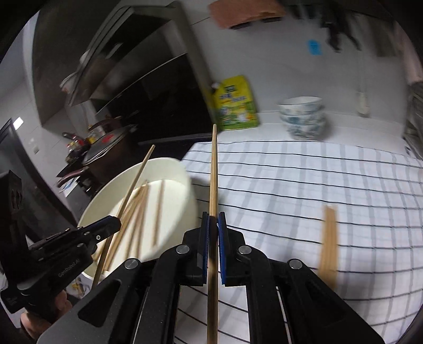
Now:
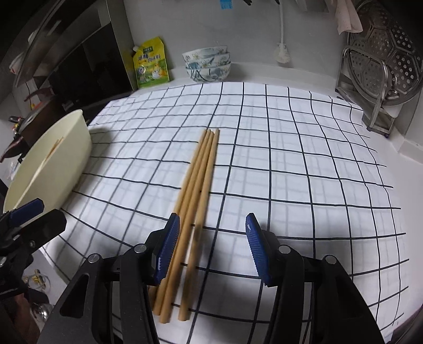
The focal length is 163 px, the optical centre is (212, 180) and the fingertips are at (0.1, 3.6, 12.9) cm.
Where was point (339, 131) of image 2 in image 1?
[413, 197]
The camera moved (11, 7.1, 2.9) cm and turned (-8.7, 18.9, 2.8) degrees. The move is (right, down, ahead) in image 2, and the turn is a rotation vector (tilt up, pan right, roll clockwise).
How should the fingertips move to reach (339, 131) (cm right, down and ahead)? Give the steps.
In image 1: (413, 197)
Lens distortion: too large to triangulate
Estimated depth ≈ 20.7 cm
Right of the camera ≈ 21.7 cm
Down from the camera ≈ -8.3 cm
Offset = (right, down, depth) - fingertips = (21.7, -8.3, 20.7) - (0.1, 3.6, 12.9) = (21.6, -11.9, 7.8) cm
Is that point where the fingertips would close? no
